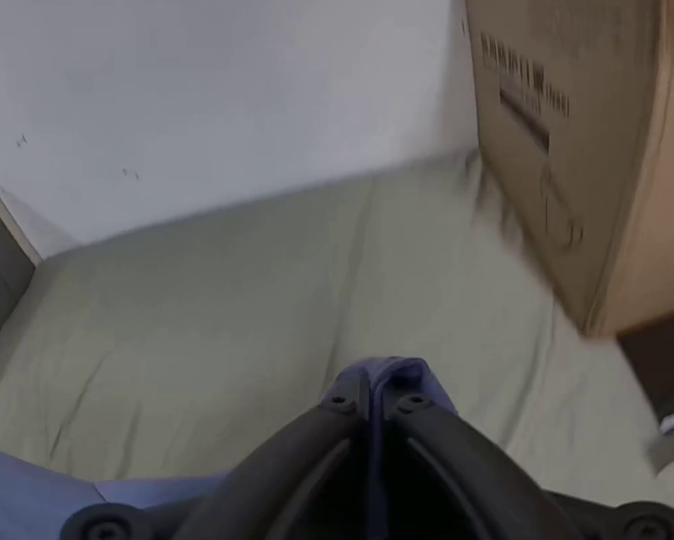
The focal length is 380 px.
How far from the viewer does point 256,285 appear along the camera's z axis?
2.451ft

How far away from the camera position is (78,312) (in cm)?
84.1

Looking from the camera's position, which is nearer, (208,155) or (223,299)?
(223,299)

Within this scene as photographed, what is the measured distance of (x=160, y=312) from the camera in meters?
0.760

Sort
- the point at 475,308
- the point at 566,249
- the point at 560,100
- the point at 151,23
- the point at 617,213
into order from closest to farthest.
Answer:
the point at 617,213
the point at 560,100
the point at 566,249
the point at 475,308
the point at 151,23

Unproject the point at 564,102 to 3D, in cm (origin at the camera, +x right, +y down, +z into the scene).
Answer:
(29.2, -21.0, 39.9)

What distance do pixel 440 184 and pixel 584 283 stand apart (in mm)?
449

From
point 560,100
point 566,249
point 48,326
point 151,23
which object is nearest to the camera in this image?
point 560,100

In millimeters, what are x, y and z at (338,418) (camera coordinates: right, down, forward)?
(0, 36, 89)

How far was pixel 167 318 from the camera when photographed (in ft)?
2.439

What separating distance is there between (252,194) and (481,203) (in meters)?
0.597

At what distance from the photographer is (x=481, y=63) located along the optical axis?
699 mm

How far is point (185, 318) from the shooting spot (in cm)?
72.9

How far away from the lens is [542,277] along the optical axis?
22.81 inches

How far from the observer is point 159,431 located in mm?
552

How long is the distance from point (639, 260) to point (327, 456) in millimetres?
465

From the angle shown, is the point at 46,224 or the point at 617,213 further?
the point at 46,224

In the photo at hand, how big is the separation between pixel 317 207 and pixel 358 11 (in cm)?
45.7

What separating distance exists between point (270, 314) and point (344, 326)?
144 millimetres

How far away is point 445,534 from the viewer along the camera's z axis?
0.067 metres

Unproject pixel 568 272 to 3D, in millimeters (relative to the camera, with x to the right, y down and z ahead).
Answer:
(348, 12, 507)

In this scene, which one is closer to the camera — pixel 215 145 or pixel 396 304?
pixel 396 304

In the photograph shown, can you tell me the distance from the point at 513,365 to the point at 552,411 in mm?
88
